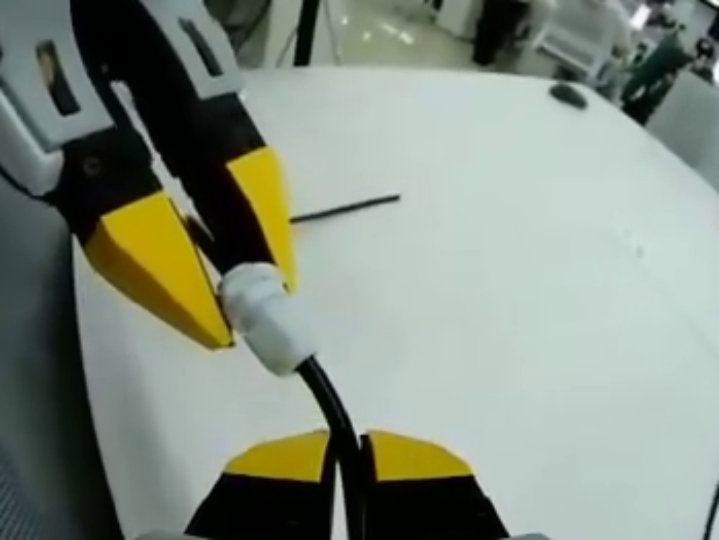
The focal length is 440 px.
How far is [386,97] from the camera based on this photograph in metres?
0.625

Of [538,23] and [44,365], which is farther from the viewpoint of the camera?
[538,23]

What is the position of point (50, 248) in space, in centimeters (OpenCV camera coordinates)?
(-25.1, -1.1, 29.1)

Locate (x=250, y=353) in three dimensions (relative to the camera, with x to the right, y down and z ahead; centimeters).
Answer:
(-7.4, 5.8, 28.8)

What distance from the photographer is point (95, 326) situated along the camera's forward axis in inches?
10.50

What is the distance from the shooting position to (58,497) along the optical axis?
0.183m

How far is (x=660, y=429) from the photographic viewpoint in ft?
1.011

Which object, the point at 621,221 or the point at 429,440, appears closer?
the point at 429,440

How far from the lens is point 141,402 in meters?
0.241

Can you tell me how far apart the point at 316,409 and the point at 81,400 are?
0.516 ft

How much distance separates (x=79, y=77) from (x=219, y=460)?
0.217 m

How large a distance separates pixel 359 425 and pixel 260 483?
0.662 feet

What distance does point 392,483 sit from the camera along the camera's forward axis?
8.2 centimetres

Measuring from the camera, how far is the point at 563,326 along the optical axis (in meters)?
0.374

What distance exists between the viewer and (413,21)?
12.622 feet

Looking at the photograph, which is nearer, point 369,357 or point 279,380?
point 279,380

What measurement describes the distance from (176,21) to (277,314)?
0.107m

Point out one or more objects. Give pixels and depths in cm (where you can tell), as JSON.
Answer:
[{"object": "gland", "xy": [264, 306], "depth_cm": 11.9}, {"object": "cable", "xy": [336, 409]}]
